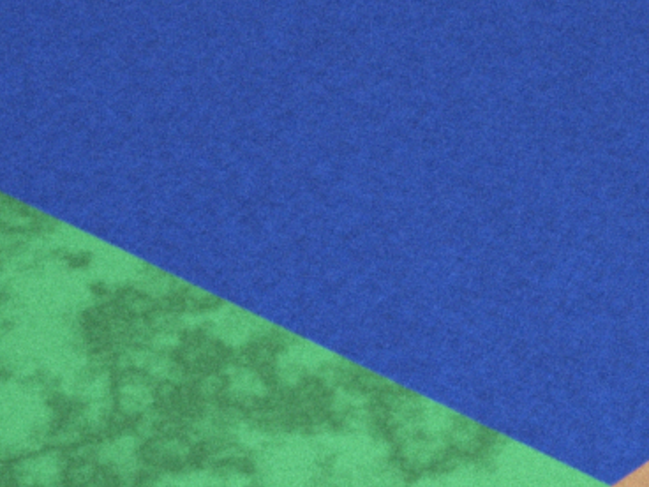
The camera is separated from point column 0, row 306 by 0.66 m.
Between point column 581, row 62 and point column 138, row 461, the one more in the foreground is point column 138, row 461.
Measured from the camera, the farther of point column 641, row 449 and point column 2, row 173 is point column 2, row 173.
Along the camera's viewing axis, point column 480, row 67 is 1.95 m out.
